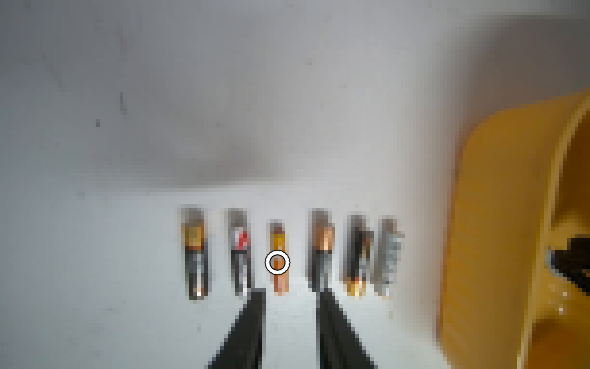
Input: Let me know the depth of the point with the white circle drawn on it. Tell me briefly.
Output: 14.9 centimeters, roughly.
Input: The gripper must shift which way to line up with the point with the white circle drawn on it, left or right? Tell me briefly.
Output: Hmm, left.
